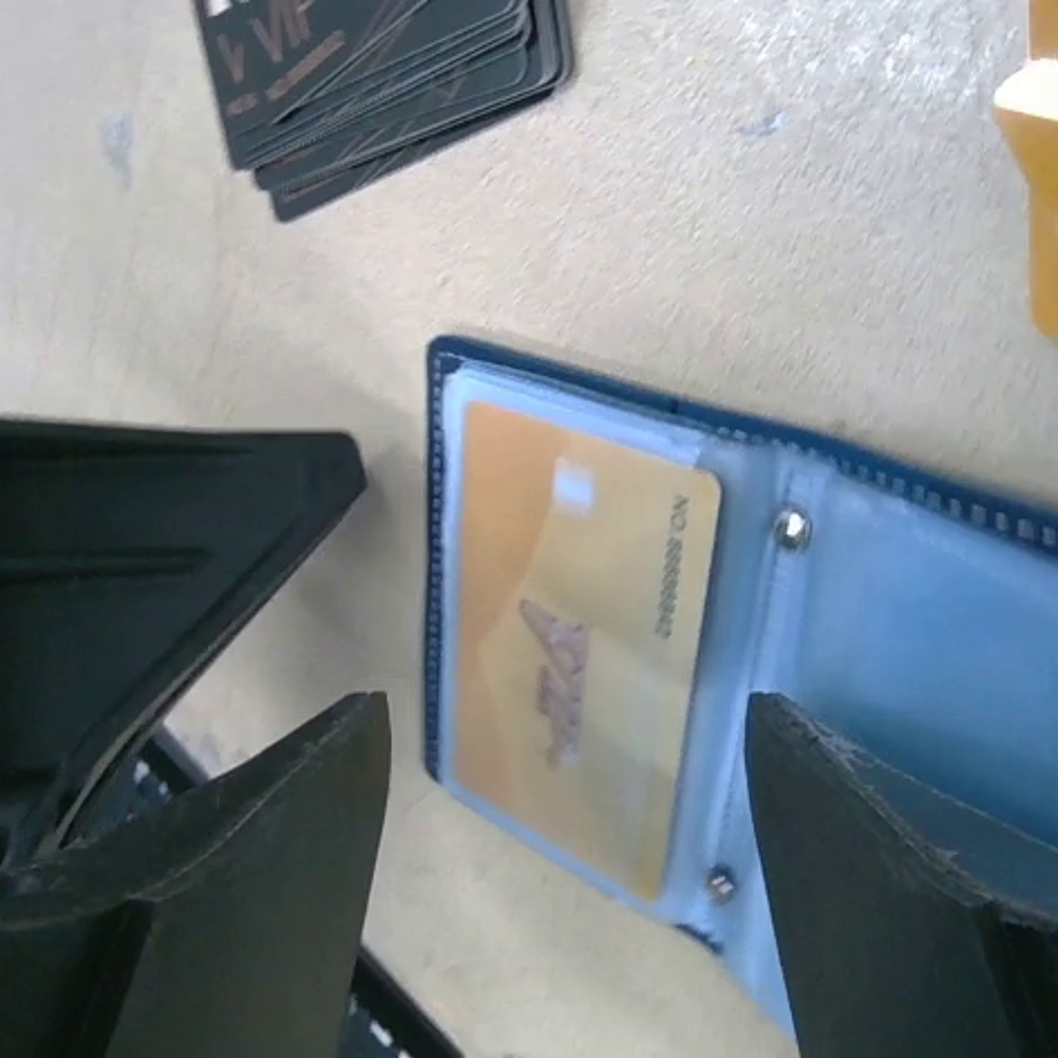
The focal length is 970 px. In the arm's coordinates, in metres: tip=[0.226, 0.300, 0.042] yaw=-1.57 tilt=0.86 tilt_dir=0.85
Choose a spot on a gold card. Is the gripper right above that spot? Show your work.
Gold card: pixel (582, 638)
Where the gripper would land: (653, 674)
Error right in the picture ~ -0.015 m
Error up in the picture ~ 0.003 m
Picture right, in the arm's axes = (cos(yaw), sin(yaw)) = (cos(-1.57), sin(-1.57)) = (0.001, -1.000)
Picture up, in the arm's axes = (-sin(yaw), cos(yaw)) = (1.000, 0.001)
Move = error right * picture right + error up * picture up = -0.015 * (0.001, -1.000) + 0.003 * (1.000, 0.001) = (0.003, 0.015) m
Target = tip + move = (0.226, 0.300) + (0.003, 0.015) = (0.229, 0.315) m
Distance to move = sqrt(0.003**2 + 0.015**2) = 0.015 m
Lined up (within 0.02 m)? 0.015 < 0.02, so yes
